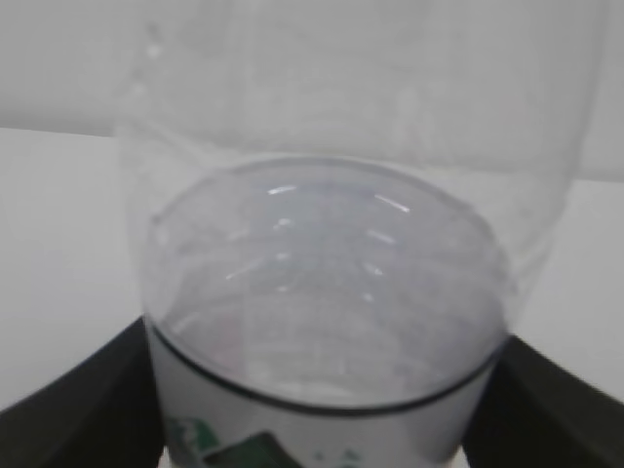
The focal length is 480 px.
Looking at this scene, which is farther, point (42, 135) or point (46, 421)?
point (42, 135)

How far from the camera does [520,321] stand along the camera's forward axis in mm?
244

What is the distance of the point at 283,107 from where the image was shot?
1.175 ft

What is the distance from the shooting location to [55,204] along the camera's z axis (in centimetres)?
30.2

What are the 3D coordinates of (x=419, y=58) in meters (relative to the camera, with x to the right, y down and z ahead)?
(0.076, -0.113, 0.345)

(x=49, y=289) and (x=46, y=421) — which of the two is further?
(x=49, y=289)

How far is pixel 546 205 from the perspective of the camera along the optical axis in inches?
13.90

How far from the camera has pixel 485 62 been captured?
0.347 meters

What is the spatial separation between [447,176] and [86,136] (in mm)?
287

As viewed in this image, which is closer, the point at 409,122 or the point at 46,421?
the point at 46,421

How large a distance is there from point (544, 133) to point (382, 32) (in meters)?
0.150

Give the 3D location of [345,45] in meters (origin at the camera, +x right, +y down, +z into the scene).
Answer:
(0.022, -0.121, 0.338)

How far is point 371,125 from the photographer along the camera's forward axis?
1.203 feet

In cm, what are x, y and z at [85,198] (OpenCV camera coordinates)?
(-14.7, -1.2, 31.0)

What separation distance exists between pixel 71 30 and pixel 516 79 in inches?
12.79

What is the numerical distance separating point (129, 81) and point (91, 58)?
0.105ft

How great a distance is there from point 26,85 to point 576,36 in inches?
16.10

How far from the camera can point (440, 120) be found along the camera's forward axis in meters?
0.367

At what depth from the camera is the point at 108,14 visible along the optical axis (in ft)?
1.116

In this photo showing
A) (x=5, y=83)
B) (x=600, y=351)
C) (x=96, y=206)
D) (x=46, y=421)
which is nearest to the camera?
(x=46, y=421)

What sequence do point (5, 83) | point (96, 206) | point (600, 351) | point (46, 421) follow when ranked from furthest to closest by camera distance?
point (5, 83), point (96, 206), point (600, 351), point (46, 421)

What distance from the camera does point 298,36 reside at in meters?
0.335

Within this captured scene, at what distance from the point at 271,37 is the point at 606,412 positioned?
0.315 meters
